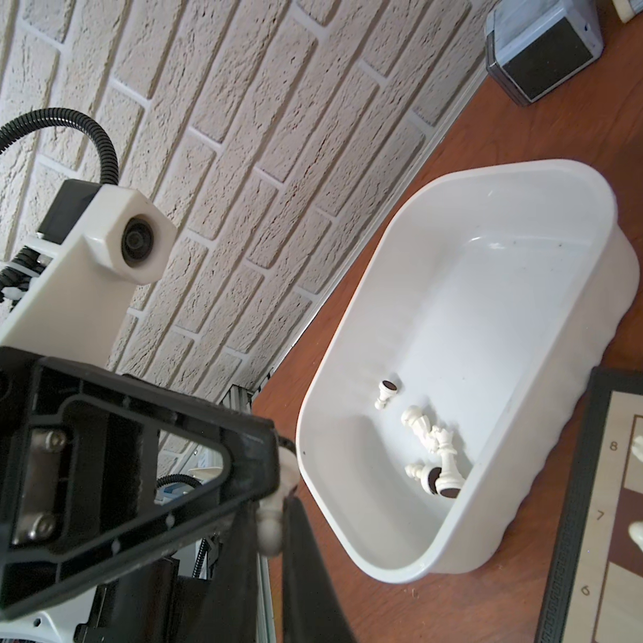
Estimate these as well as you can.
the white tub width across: 16 cm
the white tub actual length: 24 cm
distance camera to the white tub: 27 cm
